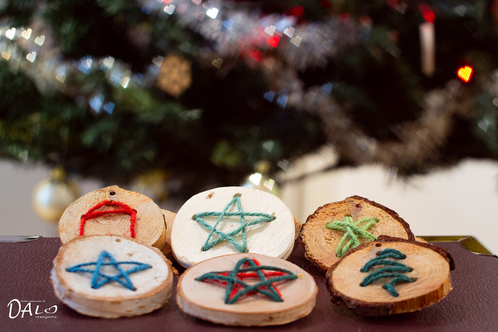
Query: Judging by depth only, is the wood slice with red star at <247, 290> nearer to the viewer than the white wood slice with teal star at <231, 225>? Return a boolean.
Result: True
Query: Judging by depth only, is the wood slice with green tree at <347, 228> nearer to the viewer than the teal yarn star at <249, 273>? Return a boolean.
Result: False
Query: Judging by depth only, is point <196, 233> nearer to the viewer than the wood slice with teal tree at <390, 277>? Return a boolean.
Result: False
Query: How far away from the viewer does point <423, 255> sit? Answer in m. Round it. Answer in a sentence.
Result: The z-distance from the camera to point <423, 255> is 0.33m.
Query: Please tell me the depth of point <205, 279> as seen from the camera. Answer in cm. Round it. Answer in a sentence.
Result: The z-distance from the camera to point <205, 279> is 32cm.
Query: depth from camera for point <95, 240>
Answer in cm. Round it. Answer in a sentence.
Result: From the lens, point <95, 240> is about 34cm away.
